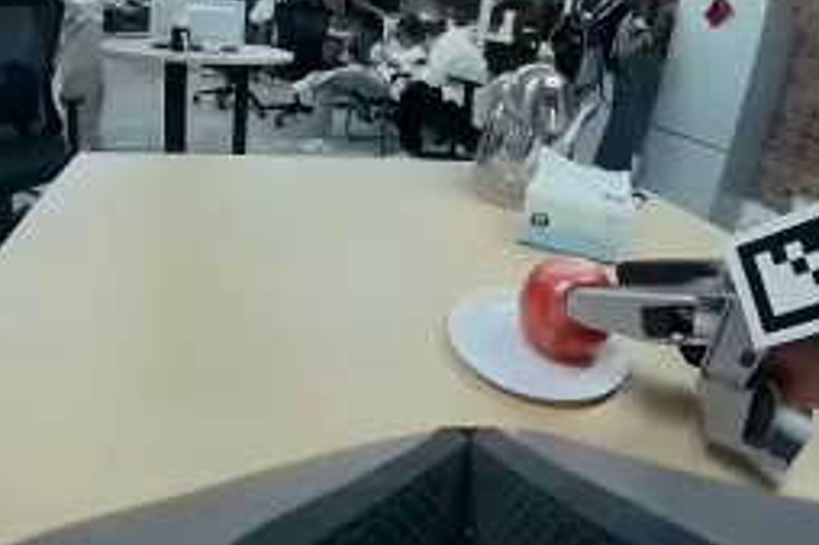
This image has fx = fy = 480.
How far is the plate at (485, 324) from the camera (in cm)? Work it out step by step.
Physical span ≈ 14.4 cm
Edge pixels: (456, 309), (612, 392)
Span in pixels = √((612 - 456)² + (392 - 309)²) = 177 px
Distance from the camera = focal length × physical span / span in pixels = 480 × 14.4 / 177 = 39.1 cm
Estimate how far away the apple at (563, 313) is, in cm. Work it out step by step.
Physical span ≈ 8.2 cm
Edge pixels: (561, 362), (567, 256)
Span in pixels = √((567 - 561)² + (362 - 256)²) = 106 px
Distance from the camera = focal length × physical span / span in pixels = 480 × 8.2 / 106 = 37.1 cm
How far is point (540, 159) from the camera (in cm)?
63.4
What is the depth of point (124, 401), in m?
0.26
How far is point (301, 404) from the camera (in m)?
0.29
